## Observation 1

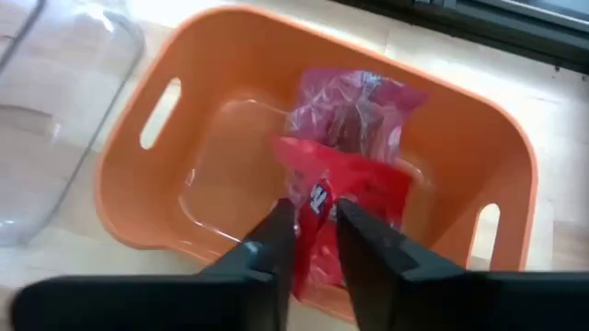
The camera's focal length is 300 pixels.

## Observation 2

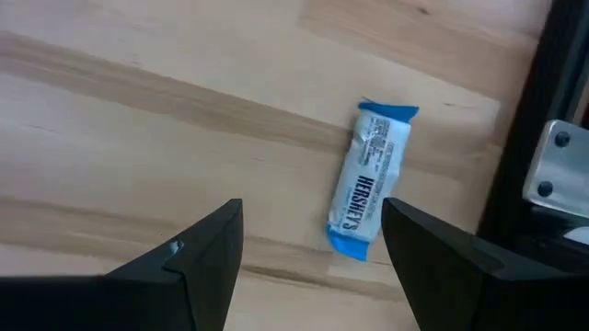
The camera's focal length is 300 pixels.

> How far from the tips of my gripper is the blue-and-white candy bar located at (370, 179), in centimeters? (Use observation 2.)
6.5 centimeters
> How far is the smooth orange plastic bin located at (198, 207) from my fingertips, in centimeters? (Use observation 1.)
7.9 centimeters
